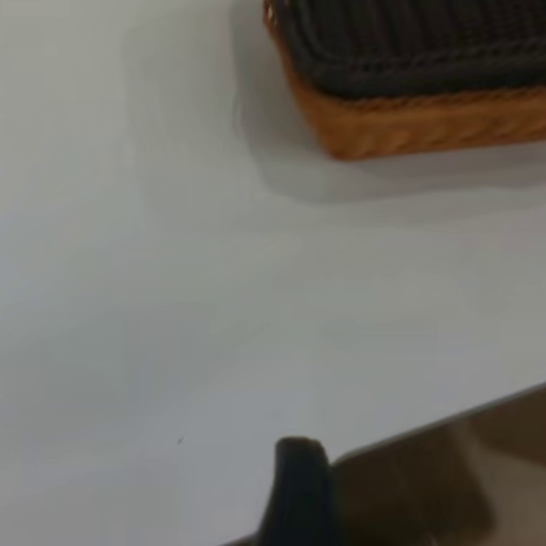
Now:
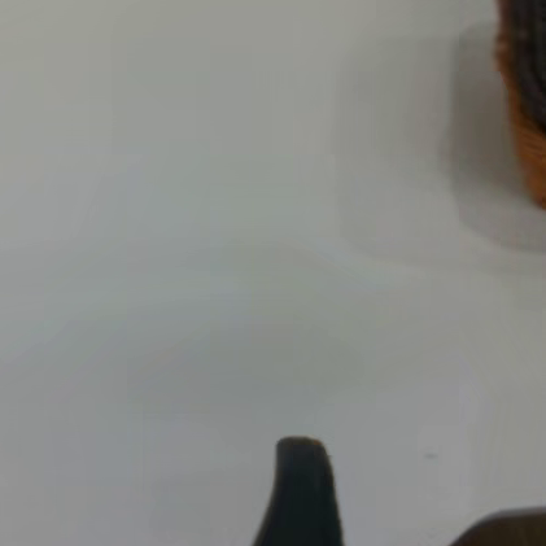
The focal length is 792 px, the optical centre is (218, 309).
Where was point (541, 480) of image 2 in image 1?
[379, 417]
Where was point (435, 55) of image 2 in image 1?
[210, 24]
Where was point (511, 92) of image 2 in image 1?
[285, 57]
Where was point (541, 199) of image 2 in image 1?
[333, 152]
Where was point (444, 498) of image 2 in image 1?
hidden
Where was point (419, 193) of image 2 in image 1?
[221, 165]
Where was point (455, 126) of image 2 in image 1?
[243, 93]
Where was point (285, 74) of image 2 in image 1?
[67, 64]
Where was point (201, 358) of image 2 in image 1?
[38, 373]
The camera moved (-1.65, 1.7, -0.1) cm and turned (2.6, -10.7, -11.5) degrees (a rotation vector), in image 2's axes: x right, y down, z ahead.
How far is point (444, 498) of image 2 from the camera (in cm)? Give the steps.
Match in image 1: hidden, so can't triangulate
Depth: about 46.4 cm
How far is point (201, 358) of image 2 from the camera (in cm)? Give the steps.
Match in image 1: (38, 373)
Lens distortion: small
Corrected for the turn = (38, 373) rotated by (-2.6, 10.7, 11.5) degrees = (175, 385)
Shift in y = 385 - 358 = 27 px
Pixels from centre = 385 - 309 = 76 px
Depth = (focal length * move down - pixels from centre * move ahead) / shift = (792 * 1.7 - 76 * (-0.1)) / 27 = (1346.4 - (-7.6)) / 27 = 1354 / 27 = 50.1 cm
